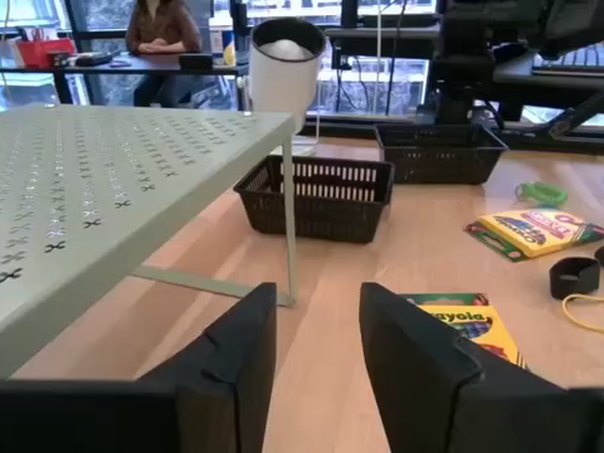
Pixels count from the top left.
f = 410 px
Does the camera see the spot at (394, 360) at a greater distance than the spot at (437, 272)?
Nope
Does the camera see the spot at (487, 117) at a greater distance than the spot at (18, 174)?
Yep
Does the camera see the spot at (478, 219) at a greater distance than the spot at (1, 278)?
Yep
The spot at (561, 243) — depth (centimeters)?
40.5 cm
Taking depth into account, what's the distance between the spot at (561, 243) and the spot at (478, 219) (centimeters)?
7.9 cm
